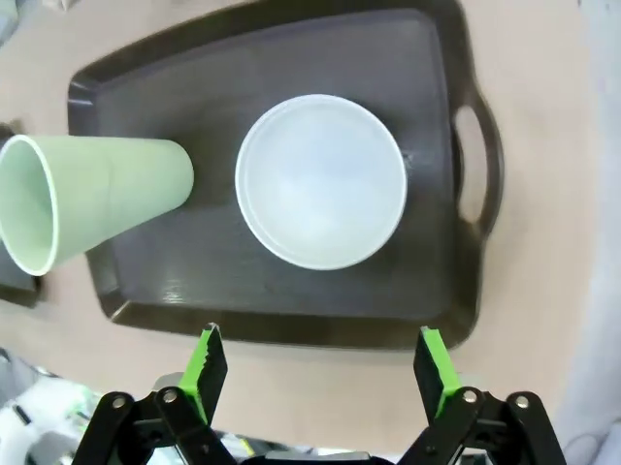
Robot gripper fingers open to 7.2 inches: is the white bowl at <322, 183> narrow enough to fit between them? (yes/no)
yes

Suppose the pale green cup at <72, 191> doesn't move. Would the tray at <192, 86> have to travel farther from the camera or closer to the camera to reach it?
closer

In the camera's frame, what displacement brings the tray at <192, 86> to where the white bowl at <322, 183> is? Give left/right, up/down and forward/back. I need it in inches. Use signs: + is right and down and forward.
[4.5, 3.7, -0.6]

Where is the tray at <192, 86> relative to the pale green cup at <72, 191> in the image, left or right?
right

